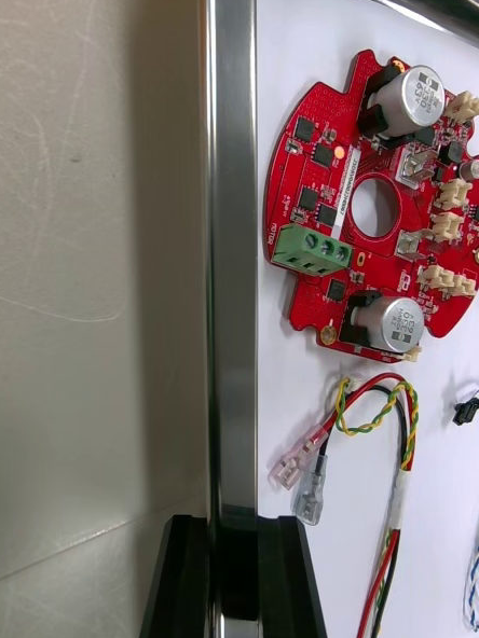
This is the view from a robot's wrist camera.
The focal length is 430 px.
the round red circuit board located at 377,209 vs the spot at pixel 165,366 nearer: spot at pixel 165,366
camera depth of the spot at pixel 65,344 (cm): 9.6
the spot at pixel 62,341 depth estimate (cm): 9.5
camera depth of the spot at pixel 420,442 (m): 0.174
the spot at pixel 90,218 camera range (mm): 96
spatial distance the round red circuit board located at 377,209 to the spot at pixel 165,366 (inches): 3.3
